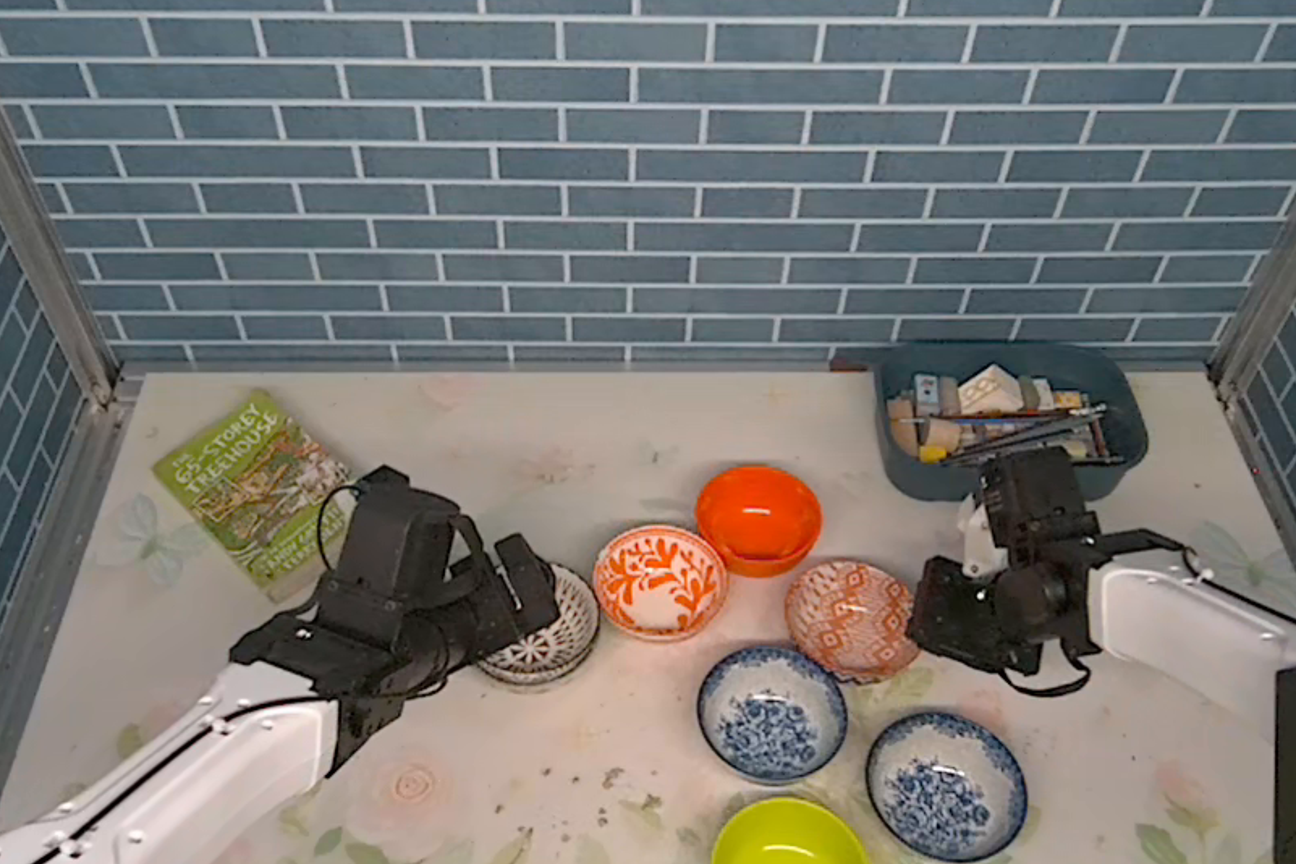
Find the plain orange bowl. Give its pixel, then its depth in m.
(756, 520), 1.080 m
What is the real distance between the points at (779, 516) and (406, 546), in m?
0.477
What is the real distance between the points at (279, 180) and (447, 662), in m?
0.553
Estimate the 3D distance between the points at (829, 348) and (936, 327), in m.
0.111
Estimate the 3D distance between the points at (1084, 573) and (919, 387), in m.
0.494
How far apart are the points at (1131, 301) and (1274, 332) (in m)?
0.148
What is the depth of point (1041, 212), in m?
1.125
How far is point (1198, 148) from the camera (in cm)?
107.4
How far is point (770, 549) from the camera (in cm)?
106.2
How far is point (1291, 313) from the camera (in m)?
1.181
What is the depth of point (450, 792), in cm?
93.8
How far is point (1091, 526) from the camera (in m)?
0.791
